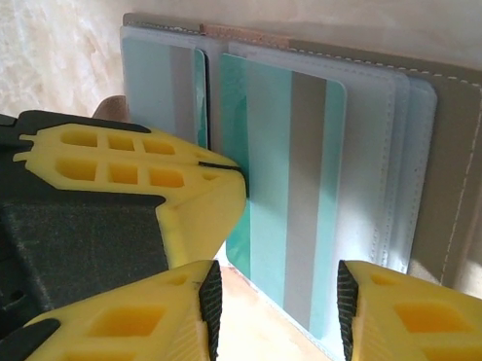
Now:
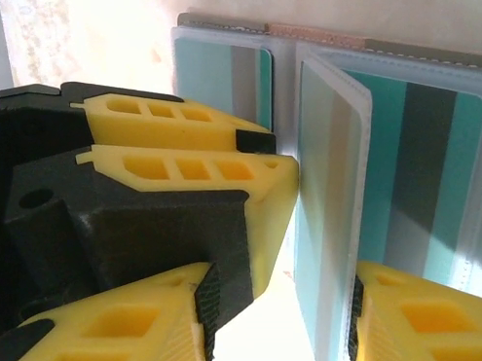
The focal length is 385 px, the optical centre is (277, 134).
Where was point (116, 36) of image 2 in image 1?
[57, 31]
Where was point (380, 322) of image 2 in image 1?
on the gripper
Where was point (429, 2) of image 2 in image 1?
out of view
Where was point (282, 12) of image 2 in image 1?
out of view
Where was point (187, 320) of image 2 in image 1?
on the gripper
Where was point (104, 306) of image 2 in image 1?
on the gripper
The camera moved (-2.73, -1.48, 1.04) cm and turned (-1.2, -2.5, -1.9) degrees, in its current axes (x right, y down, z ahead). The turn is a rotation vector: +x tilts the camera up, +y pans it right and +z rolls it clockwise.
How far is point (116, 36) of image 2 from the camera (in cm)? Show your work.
In image 1: (57, 31)
Lens distortion: small
With the camera's turn undone = (57, 31) rotated by (1.2, 2.5, 1.9) degrees = (81, 18)
Shift in x = 81 - 116 = -35 px
Pixels from centre = 81 - 277 = -196 px
Depth = (focal length * move right - pixels from centre * move ahead) / shift = (385 * (-2.73) - (-196) * 1.04) / (-35) = (-1051.05 - (-203.84)) / (-35) = -847.21 / (-35) = 24.2 cm
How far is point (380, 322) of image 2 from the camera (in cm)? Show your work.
In image 1: it moves with the camera, so can't triangulate
Depth ≈ 6.5 cm
